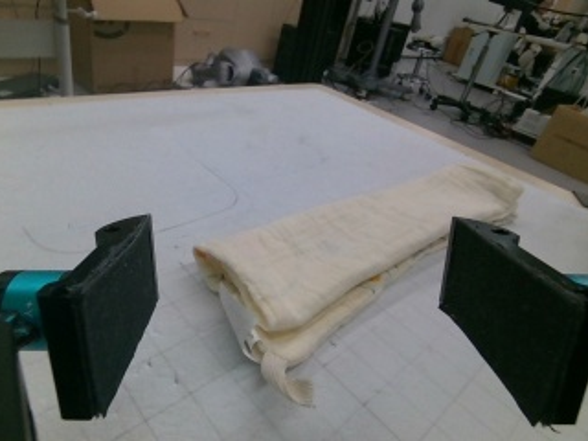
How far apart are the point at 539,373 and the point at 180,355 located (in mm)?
143

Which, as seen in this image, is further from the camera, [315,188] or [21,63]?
[21,63]

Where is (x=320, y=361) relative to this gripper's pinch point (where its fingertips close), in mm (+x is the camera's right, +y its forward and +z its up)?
(12, 78, -60)

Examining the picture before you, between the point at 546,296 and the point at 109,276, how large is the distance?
79mm

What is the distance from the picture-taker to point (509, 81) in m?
3.48

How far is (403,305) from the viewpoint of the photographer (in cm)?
23.9

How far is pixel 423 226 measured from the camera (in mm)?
282

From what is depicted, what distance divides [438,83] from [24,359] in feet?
13.63

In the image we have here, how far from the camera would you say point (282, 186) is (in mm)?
332

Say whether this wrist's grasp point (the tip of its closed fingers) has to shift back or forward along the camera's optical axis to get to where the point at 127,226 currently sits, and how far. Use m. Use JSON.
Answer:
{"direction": "back", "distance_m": 0.022}

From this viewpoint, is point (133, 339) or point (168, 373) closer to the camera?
point (133, 339)

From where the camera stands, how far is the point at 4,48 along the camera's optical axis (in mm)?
1512

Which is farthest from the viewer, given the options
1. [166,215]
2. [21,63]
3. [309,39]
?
[309,39]

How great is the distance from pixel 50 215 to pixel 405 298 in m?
0.22

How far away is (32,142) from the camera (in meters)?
0.30

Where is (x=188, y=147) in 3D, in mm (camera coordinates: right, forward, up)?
(-96, 356, 66)

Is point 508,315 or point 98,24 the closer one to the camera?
point 508,315

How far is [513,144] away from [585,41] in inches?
37.95

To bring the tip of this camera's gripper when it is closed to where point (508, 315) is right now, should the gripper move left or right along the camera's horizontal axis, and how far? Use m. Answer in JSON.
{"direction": "right", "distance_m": 0.042}

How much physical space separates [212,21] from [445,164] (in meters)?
2.81

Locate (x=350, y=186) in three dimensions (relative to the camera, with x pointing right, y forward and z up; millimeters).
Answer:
(49, 361, 30)

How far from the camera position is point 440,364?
8.19 inches

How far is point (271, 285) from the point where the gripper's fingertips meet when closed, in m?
0.09

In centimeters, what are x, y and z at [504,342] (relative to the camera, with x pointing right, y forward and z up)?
(4.2, 8.3, -2.4)

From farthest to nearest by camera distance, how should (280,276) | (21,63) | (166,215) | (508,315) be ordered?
(21,63), (166,215), (280,276), (508,315)

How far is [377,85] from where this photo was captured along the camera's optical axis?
3.50m

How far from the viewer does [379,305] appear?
235 mm
